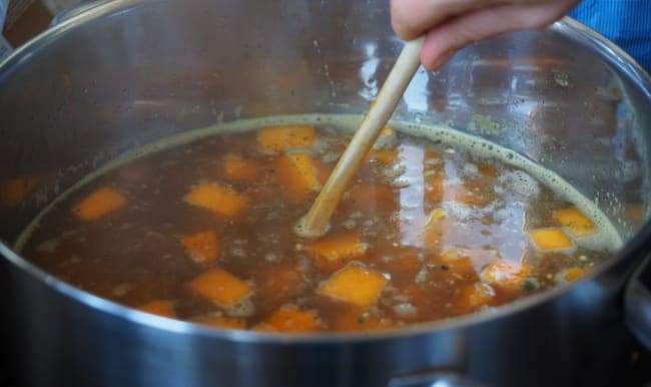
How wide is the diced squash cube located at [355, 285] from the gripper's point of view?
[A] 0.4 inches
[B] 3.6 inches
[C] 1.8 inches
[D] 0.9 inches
D
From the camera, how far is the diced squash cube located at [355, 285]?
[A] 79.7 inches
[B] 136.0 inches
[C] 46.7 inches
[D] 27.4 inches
D
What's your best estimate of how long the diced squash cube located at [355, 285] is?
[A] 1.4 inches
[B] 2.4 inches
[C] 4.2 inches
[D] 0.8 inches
A
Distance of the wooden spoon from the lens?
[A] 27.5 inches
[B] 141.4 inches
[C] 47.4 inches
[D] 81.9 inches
A
